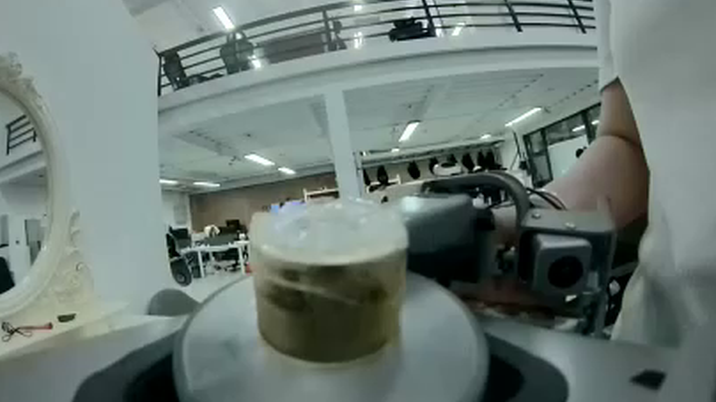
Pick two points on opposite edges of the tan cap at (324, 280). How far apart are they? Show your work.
Real span: about 4.3 cm
Endpoints: (254, 280), (404, 280)
Span in the image = 404 - 254 = 150 px
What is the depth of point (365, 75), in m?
2.93
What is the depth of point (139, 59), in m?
1.08
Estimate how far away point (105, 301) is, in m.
0.70
